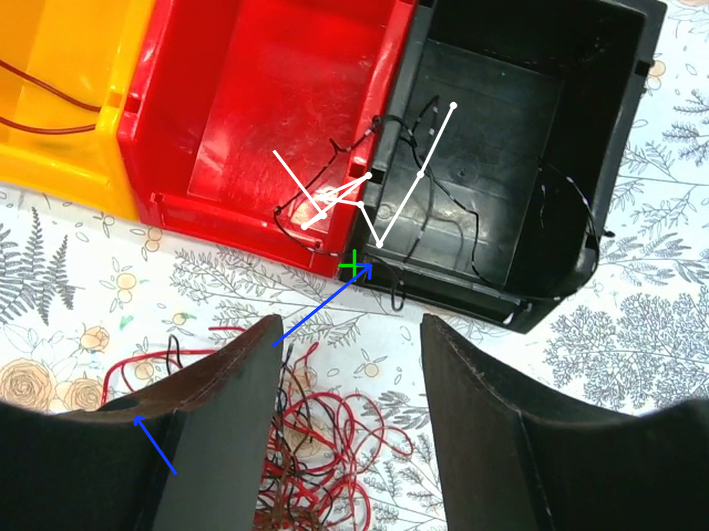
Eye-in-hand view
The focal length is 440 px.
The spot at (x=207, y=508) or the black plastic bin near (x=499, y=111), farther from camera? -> the black plastic bin near (x=499, y=111)
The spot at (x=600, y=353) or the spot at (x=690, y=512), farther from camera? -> the spot at (x=600, y=353)
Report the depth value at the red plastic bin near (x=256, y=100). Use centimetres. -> approx. 28.4 cm
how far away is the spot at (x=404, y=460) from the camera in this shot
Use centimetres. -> approx. 29.3 cm
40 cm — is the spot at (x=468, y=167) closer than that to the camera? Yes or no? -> yes
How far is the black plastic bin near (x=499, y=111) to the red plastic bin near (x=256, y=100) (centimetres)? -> approx. 16.0 cm
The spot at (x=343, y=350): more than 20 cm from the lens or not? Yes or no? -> yes
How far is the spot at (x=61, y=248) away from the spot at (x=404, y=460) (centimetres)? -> approx. 27.0 cm
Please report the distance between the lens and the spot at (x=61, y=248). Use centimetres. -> approx. 28.5 cm
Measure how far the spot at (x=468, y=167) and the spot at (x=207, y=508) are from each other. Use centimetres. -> approx. 25.9 cm
